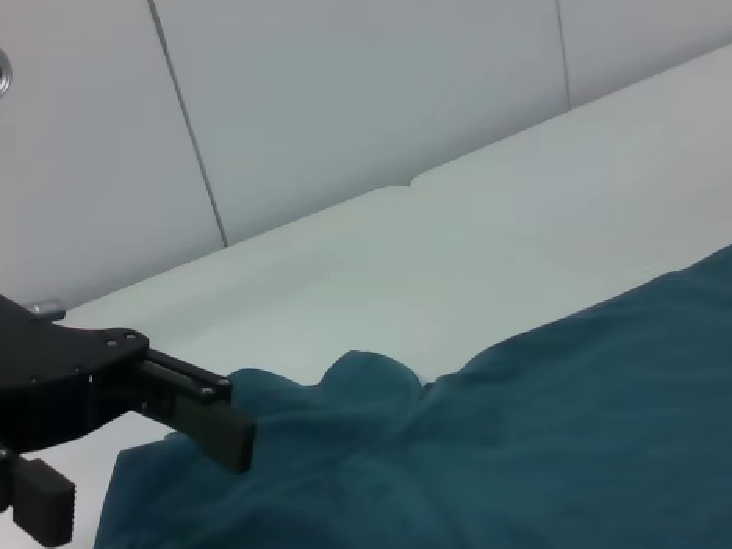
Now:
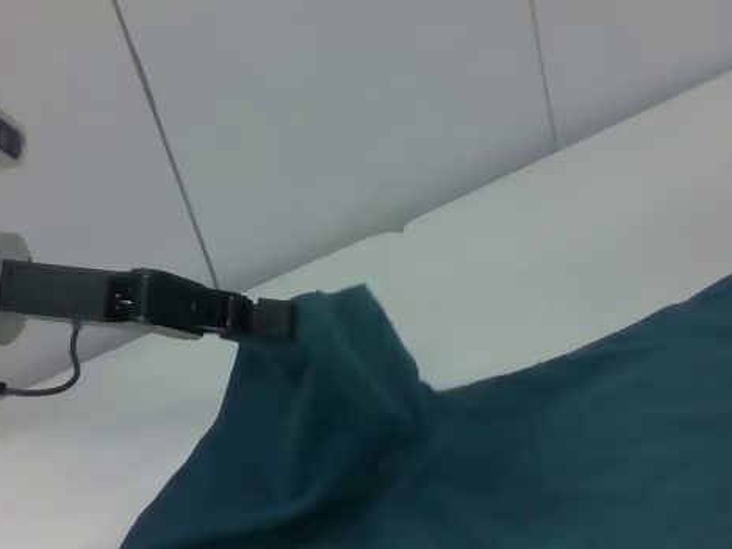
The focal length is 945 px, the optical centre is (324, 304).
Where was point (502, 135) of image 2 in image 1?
[514, 92]
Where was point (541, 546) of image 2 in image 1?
[526, 504]
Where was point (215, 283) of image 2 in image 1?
[221, 234]
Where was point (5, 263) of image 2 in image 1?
moved
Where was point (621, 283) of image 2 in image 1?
[623, 249]
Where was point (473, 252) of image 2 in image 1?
[477, 210]
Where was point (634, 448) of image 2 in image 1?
[623, 412]
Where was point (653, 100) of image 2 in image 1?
[668, 63]
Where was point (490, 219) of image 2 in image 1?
[496, 178]
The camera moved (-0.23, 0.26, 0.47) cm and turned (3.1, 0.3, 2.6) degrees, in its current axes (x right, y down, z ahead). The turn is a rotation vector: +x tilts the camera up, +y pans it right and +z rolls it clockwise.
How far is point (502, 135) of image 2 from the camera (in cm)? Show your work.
In image 1: (514, 92)
Lens distortion: small
Corrected for the turn = (514, 92) rotated by (-3.1, -0.3, -2.6) degrees = (498, 137)
Shift in x = 498 - 502 = -4 px, too small to triangulate
Estimated depth ≈ 95.9 cm
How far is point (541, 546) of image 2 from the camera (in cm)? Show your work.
In image 1: (526, 504)
Lens distortion: small
Corrected for the turn = (526, 504) rotated by (-3.1, -0.3, -2.6) degrees = (534, 548)
Shift in x = 534 - 541 = -7 px, too small to triangulate
Estimated depth ≈ 43.5 cm
